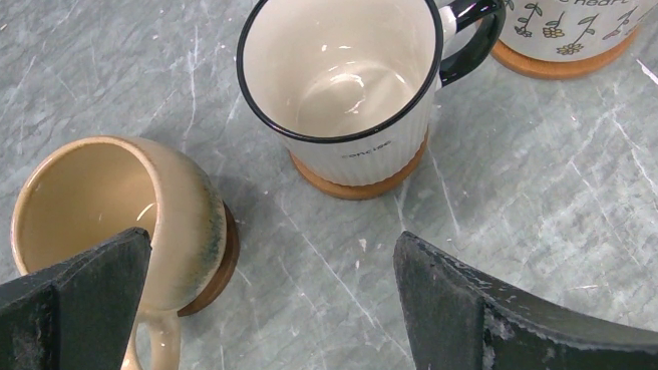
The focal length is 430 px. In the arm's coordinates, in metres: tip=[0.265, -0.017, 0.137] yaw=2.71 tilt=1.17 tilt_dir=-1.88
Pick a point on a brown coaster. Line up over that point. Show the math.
Brown coaster: at (540, 69)
Spot straight below the gripper: (330, 266)
Offset right in the picture ≈ 0.128 m
Offset up in the picture ≈ 0.114 m
Picture right, in the arm's axes = (cos(yaw), sin(yaw)) = (cos(2.71), sin(2.71)) = (-0.908, 0.418)
Picture up, in the arm's axes = (-sin(yaw), cos(yaw)) = (-0.418, -0.908)
Move = offset right * picture right + offset up * picture up = 0.128 * (-0.908, 0.418) + 0.114 * (-0.418, -0.908) = (-0.164, -0.050) m
New position = tip + move = (0.265, -0.017) + (-0.164, -0.050) = (0.101, -0.067) m
Distance to move = sqrt((-0.164)^2 + (-0.050)^2) = 0.171 m
Lined up before the move (within 0.02 m)? 0.171 >= 0.02, so no
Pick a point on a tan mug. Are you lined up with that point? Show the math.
Tan mug: at (111, 185)
Spot straight below the gripper: (330, 266)
Offset right in the picture ≈ -0.122 m
Offset up in the picture ≈ 0.044 m
Picture right, in the arm's axes = (cos(yaw), sin(yaw)) = (cos(2.71), sin(2.71)) = (-0.908, 0.418)
Picture up, in the arm's axes = (-sin(yaw), cos(yaw)) = (-0.418, -0.908)
Move = offset right * picture right + offset up * picture up = -0.122 * (-0.908, 0.418) + 0.044 * (-0.418, -0.908) = (0.092, -0.091) m
New position = tip + move = (0.265, -0.017) + (0.092, -0.091) = (0.357, -0.108) m
Distance to move = sqrt(0.092^2 + (-0.091)^2) = 0.129 m
Lined up (within 0.02 m)? 0.129 >= 0.02, so no
